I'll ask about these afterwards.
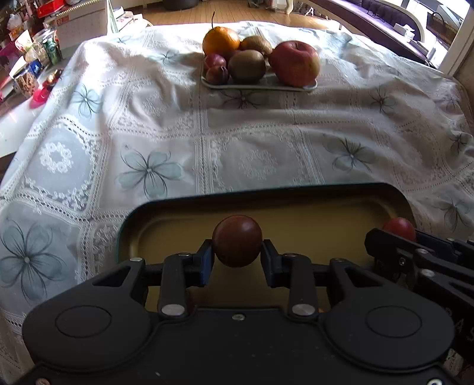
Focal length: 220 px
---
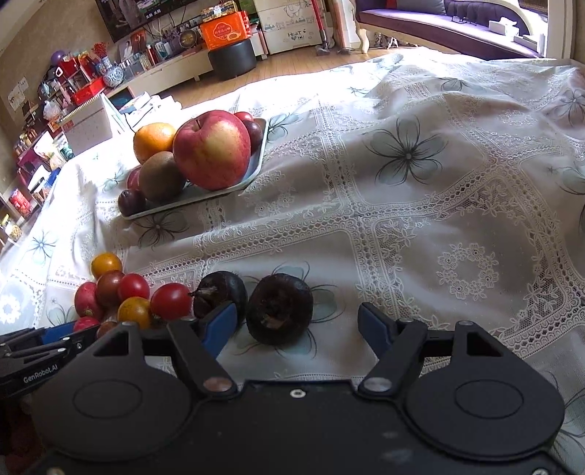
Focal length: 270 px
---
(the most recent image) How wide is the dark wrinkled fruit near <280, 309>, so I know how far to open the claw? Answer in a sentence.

Edge to edge, the dark wrinkled fruit near <280, 309> spans 0.040 m.

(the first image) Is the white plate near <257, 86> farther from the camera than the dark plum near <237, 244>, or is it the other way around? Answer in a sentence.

Between the white plate near <257, 86> and the dark plum near <237, 244>, the object deeper in the scene is the white plate.

